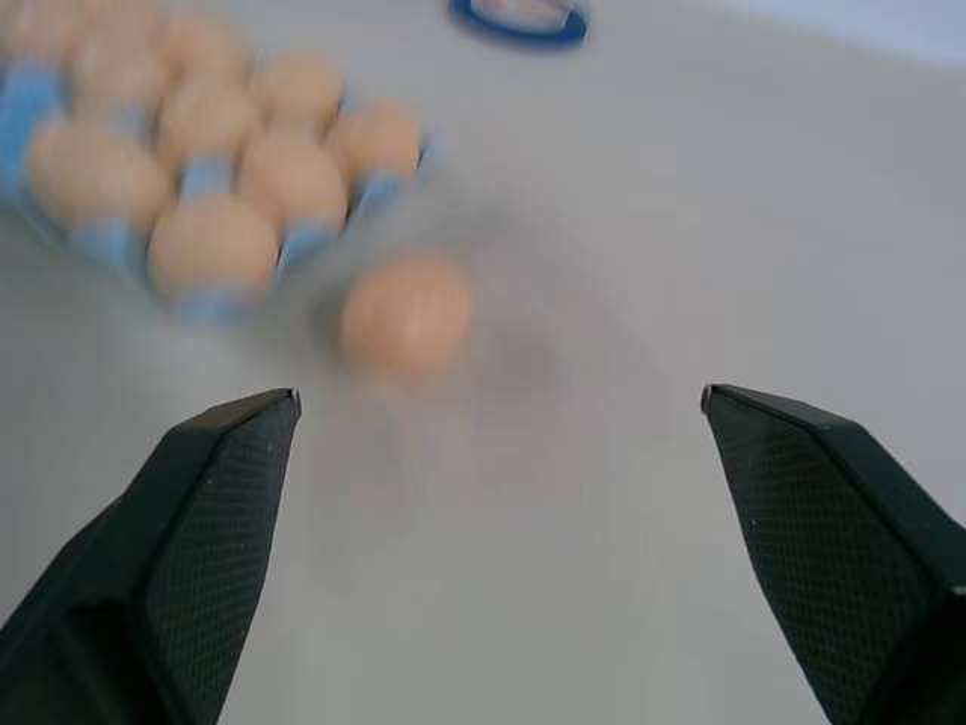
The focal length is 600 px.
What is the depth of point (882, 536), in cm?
6.2
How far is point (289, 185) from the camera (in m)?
0.239
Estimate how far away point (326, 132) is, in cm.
28.5
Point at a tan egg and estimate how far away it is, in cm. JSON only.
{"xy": [213, 242], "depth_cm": 21.0}
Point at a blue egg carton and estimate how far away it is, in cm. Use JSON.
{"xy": [35, 91], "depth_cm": 25.7}
